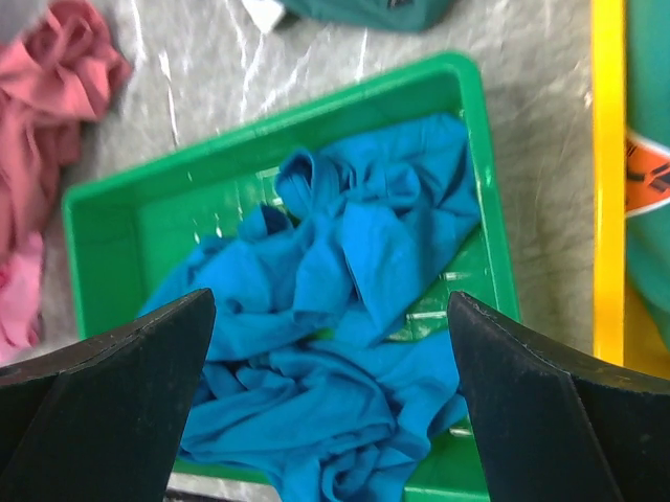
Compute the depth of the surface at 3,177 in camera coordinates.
About 428 millimeters.
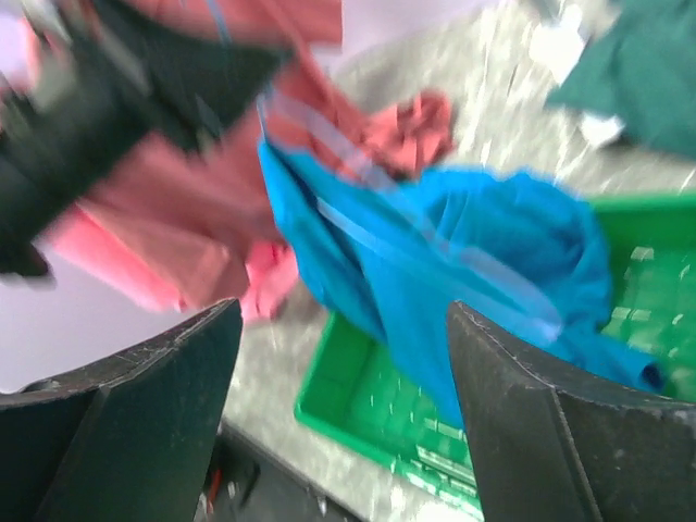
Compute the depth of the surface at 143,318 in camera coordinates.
About 790 millimeters.
